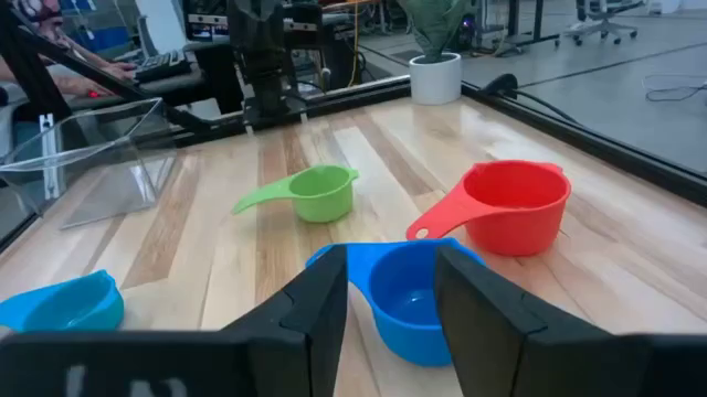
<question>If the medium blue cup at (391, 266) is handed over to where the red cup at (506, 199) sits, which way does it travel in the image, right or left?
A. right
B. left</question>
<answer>A</answer>
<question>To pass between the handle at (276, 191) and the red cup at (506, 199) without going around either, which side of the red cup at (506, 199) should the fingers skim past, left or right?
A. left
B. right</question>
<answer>A</answer>
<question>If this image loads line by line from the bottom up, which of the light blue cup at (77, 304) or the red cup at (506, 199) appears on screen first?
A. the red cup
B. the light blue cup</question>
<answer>B</answer>
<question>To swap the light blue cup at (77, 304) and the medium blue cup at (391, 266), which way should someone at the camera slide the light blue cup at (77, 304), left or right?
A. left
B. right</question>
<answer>B</answer>
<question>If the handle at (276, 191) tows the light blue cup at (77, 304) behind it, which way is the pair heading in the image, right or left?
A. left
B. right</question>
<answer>B</answer>
